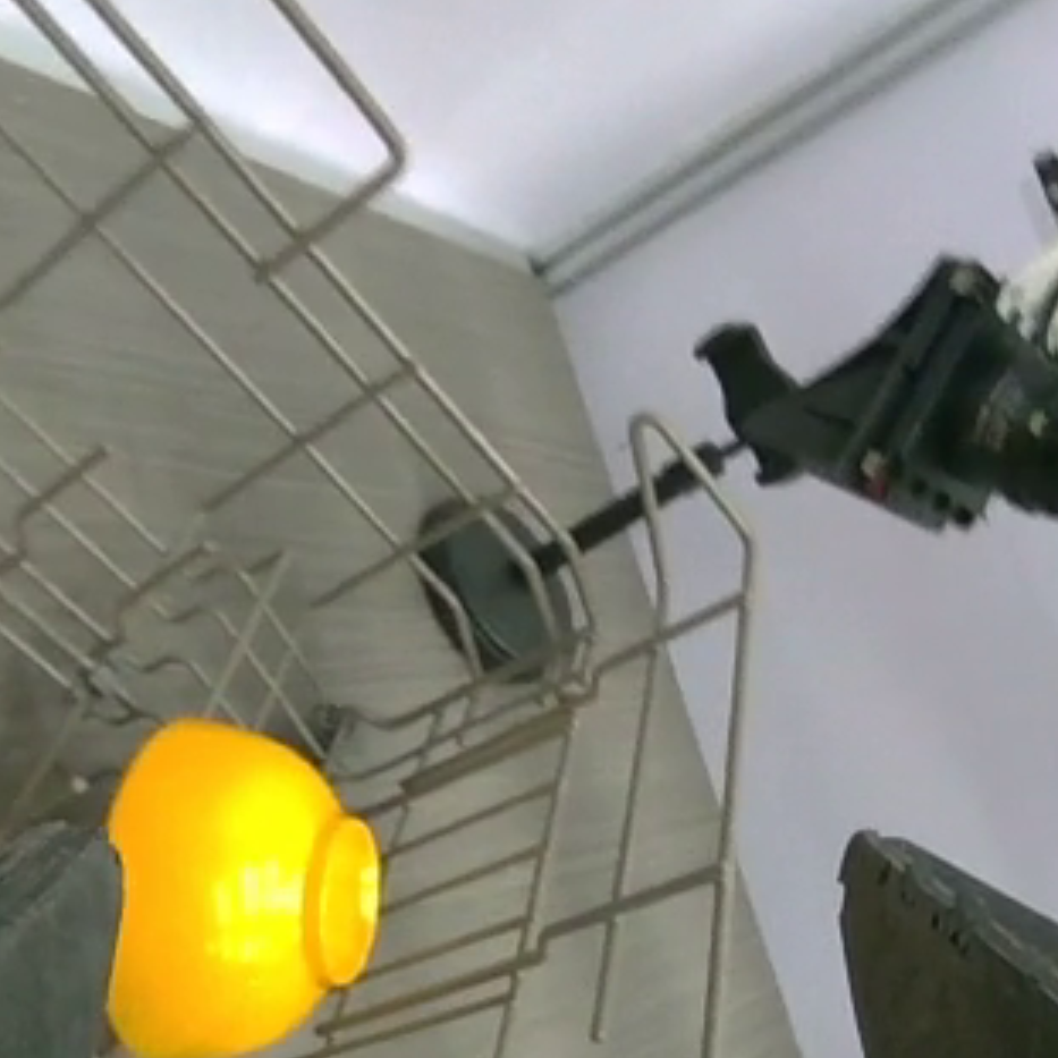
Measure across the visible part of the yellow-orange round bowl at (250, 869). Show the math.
Physical size ≈ 9.6 cm
Edges: (244, 733), (244, 1052)
Size in pixels = 1052 − 733 = 319 px
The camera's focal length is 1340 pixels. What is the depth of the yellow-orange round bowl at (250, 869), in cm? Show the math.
Depth = focal length × physical size / size in pixels = 1340 × 9.6 / 319 = 40.3 cm
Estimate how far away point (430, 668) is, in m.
0.69
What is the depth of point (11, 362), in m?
0.54
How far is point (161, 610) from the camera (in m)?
0.56
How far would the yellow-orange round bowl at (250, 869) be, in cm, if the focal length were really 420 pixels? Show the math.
Depth = focal length × physical size / size in pixels = 420 × 9.6 / 319 = 12.6 cm
